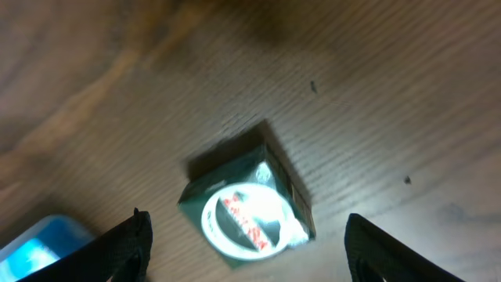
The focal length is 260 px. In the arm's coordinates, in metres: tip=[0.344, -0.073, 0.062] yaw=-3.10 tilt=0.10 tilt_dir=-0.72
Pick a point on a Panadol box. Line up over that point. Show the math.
Panadol box: at (243, 203)
Going straight down, the gripper lands at: (254, 172)
Gap right in the picture: about -0.007 m
Gap up in the picture: about -0.019 m
Picture right, in the arm's axes = (cos(yaw), sin(yaw)) = (cos(-3.10), sin(-3.10)) = (-0.999, -0.042)
Picture up, in the arm's axes = (-sin(yaw), cos(yaw)) = (0.042, -0.999)
Move = gap right * picture right + gap up * picture up = -0.007 * (-0.999, -0.042) + (-0.019) * (0.042, -0.999) = (0.006, 0.019) m
Goal = tip + move = (0.344, -0.073) + (0.006, 0.019) = (0.350, -0.054) m
Length of the move = sqrt(0.006^2 + 0.019^2) = 0.01992 m
Lined up before moving (within 0.02 m)? 0.01992 < 0.02, so yes
